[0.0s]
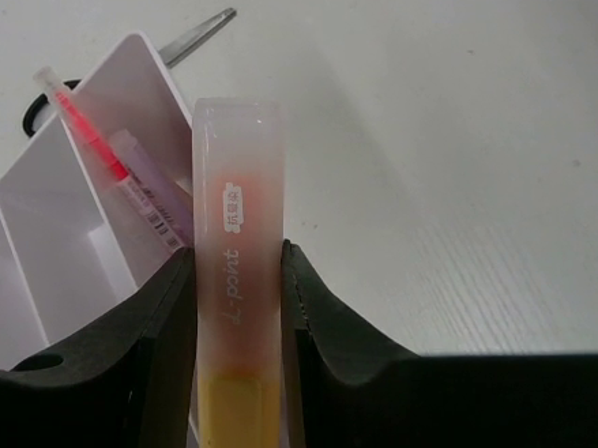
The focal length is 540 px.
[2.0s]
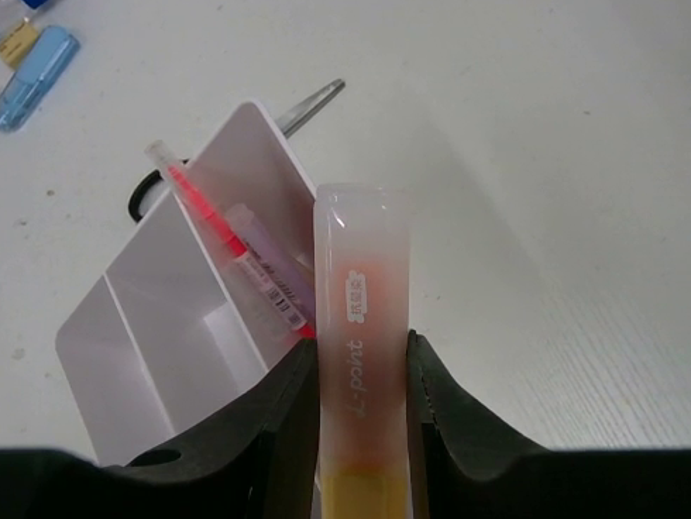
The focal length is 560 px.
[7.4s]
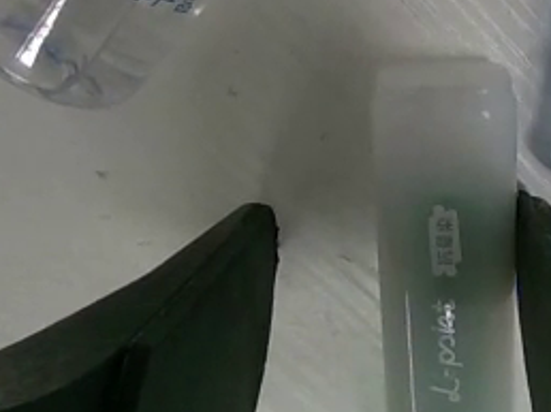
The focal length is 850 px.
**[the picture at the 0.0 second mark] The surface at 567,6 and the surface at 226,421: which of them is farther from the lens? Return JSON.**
{"value": "surface at 567,6"}

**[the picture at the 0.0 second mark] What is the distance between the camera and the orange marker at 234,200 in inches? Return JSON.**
{"value_in": 5.3}

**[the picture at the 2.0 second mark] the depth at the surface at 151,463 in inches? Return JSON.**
{"value_in": 2.8}

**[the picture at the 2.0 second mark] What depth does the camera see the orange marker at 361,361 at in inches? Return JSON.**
{"value_in": 5.5}

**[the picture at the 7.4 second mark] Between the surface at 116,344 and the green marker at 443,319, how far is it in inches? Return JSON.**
{"value_in": 2.8}

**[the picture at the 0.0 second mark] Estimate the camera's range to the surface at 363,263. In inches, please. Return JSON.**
{"value_in": 11.8}

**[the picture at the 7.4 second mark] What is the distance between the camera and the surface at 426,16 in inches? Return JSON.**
{"value_in": 5.2}

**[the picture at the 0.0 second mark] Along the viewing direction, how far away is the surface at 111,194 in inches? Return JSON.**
{"value_in": 8.3}

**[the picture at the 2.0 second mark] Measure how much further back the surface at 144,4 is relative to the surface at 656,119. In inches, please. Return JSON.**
{"value_in": 4.6}

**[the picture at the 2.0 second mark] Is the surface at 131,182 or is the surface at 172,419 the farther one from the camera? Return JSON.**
{"value": "surface at 131,182"}

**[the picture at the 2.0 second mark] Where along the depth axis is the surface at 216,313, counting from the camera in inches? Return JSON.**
{"value_in": 12.8}

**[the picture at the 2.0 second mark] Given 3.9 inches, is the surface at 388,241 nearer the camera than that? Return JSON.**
{"value": false}

